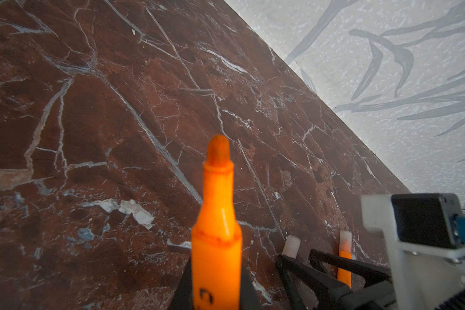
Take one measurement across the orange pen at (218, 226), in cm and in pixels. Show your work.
Real size: about 1.3 cm
Edge pixels: (193, 226), (239, 227)
Size in pixels = sqrt((239 - 193)^2 + (227 - 226)^2) = 46 px
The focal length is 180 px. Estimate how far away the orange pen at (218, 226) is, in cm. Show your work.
Distance = focal length * real size / size in pixels = 180 * 1.3 / 46 = 5.1 cm
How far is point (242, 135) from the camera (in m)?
0.267
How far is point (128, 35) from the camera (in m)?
0.228
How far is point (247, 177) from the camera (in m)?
0.239
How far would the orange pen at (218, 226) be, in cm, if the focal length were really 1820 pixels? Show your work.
Distance = focal length * real size / size in pixels = 1820 * 1.3 / 46 = 51.4 cm
